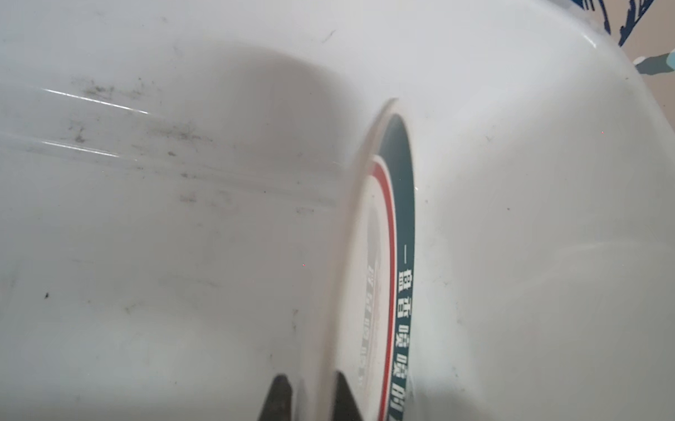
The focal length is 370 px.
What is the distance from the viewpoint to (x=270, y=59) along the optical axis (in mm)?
192

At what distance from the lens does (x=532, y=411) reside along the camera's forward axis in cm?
21.7

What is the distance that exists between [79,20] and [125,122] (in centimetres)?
5.4

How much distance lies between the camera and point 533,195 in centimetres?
23.1

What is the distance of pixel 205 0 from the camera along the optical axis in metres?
0.16

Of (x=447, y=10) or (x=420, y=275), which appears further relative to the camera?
(x=420, y=275)

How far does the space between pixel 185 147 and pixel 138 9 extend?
7.5cm

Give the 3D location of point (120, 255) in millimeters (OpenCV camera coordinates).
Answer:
(-108, 21, 180)

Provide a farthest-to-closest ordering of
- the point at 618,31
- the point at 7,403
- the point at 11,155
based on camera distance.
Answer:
the point at 618,31 > the point at 11,155 > the point at 7,403

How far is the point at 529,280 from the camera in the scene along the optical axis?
0.746ft

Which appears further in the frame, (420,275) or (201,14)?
(420,275)

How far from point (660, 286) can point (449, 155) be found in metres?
0.13

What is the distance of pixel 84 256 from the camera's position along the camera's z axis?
0.17 meters

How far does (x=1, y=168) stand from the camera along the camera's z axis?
16.7cm

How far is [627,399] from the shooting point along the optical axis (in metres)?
0.18

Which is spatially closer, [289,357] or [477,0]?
[477,0]

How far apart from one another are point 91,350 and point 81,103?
120 millimetres

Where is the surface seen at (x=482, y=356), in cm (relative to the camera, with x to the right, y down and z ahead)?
(8.6, 8.1, 24.4)

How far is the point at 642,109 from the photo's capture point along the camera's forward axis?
7.63 inches

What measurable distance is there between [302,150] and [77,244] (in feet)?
0.45

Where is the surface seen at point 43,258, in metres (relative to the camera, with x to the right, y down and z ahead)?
(-0.135, 0.020, 0.164)

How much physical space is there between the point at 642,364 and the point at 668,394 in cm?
1.2

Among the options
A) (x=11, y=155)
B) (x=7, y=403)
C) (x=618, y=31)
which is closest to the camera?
(x=7, y=403)
